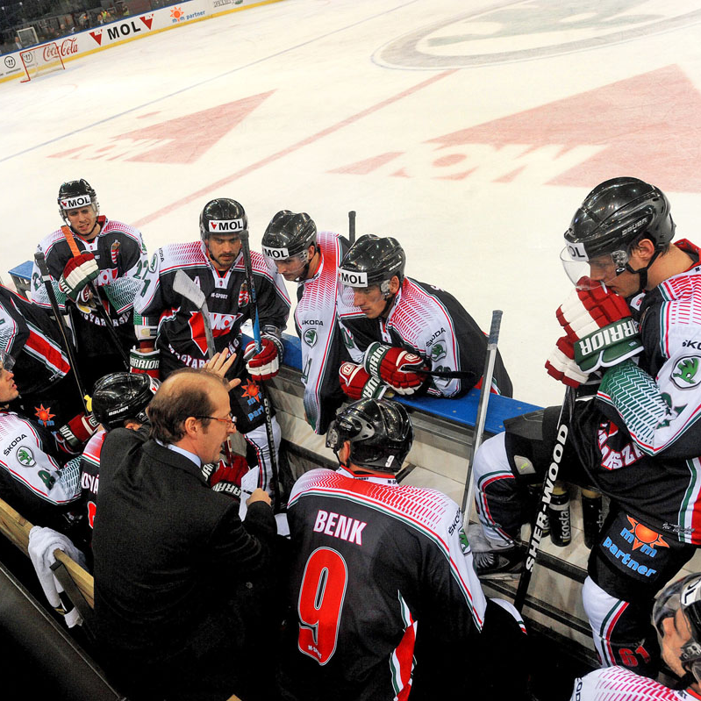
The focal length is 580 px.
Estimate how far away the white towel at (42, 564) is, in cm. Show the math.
Endpoints: (41, 526), (80, 624)
True size ~ 39.3 cm
Apparent size = sqrt((80 - 41)**2 + (624 - 526)**2) = 105 px
Depth = focal length * true size / apparent size = 580 * 39.3 / 105 = 217.1 cm
